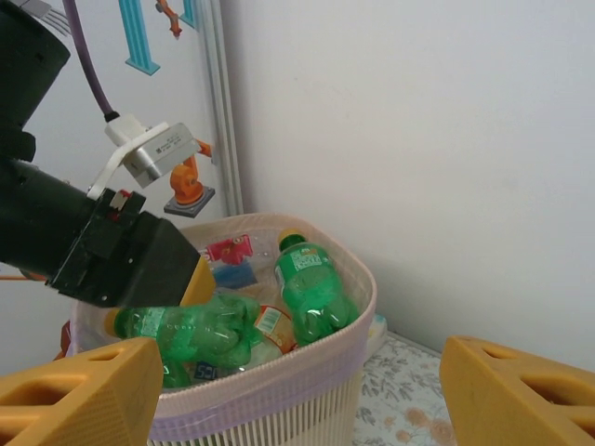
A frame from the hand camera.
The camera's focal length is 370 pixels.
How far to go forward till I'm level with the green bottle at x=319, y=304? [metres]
0.190 m
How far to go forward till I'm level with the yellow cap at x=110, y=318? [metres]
0.199 m
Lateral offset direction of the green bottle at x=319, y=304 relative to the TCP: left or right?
Right
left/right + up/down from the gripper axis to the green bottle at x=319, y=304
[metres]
Right by 0.018 m; down by 0.137 m
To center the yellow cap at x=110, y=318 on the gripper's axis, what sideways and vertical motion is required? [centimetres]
Left by 17.8 cm; down by 16.1 cm
